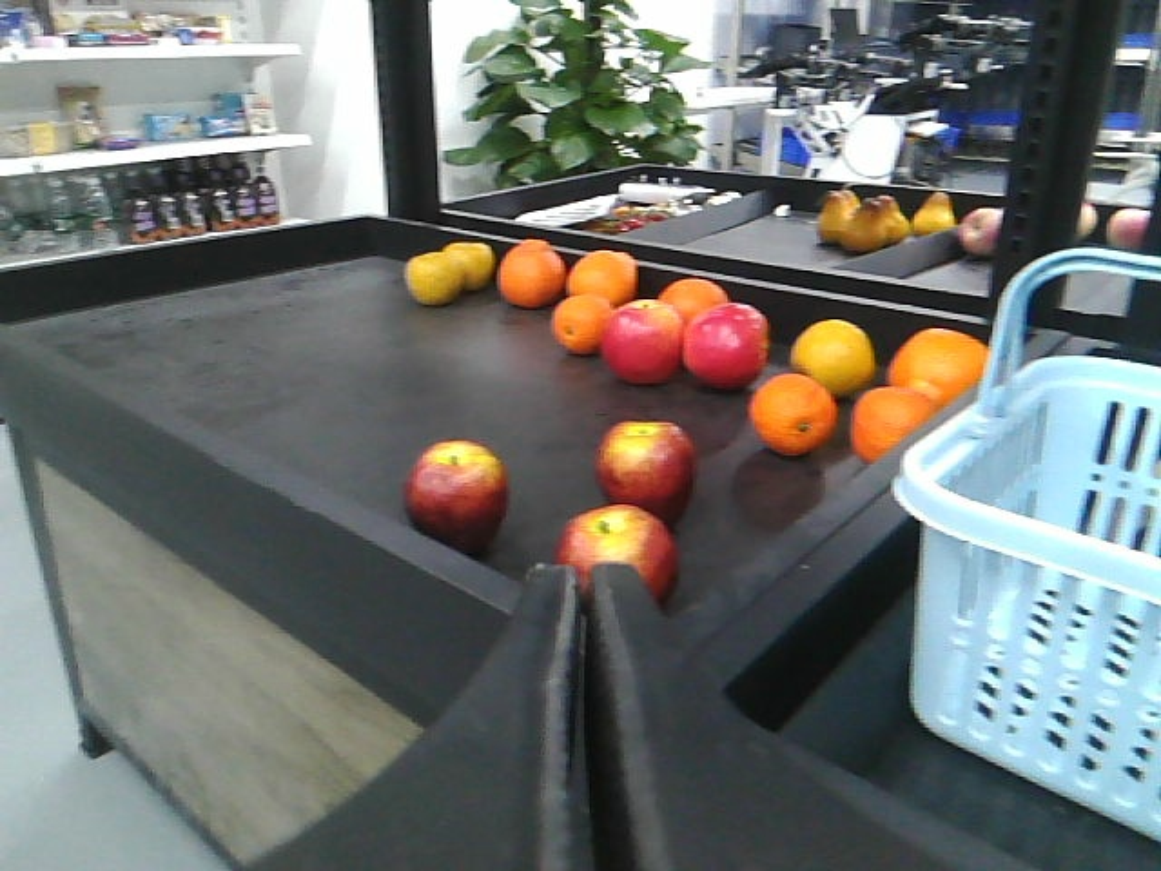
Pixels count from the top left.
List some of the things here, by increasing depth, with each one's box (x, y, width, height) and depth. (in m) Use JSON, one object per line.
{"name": "light blue plastic basket", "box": [894, 249, 267, 591], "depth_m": 0.425}
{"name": "red apple", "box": [555, 504, 123, 98], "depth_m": 0.544}
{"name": "red apple", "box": [405, 439, 103, 116], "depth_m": 0.628}
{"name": "red apple", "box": [595, 421, 102, 105], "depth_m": 0.659}
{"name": "orange fruit", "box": [851, 387, 87, 76], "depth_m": 0.764}
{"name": "orange fruit", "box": [749, 372, 89, 83], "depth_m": 0.794}
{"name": "orange fruit", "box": [887, 327, 102, 79], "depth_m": 0.852}
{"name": "yellow lemon", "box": [791, 319, 85, 78], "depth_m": 0.916}
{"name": "red apple", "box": [682, 303, 87, 87], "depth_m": 0.938}
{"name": "red apple", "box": [600, 299, 82, 86], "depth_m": 0.966}
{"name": "orange fruit", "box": [659, 278, 70, 45], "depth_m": 1.066}
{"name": "orange fruit", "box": [551, 294, 62, 62], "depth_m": 1.077}
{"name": "orange fruit", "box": [566, 249, 73, 58], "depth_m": 1.204}
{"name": "orange fruit", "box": [495, 240, 73, 68], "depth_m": 1.271}
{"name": "yellow lemon", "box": [405, 252, 59, 55], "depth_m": 1.297}
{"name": "yellow lemon", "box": [443, 241, 54, 51], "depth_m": 1.366}
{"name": "yellow pear", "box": [912, 191, 46, 45], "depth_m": 1.623}
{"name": "yellow pear", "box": [818, 189, 42, 54], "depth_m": 1.628}
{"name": "green leafy plant", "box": [444, 0, 262, 187], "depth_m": 2.982}

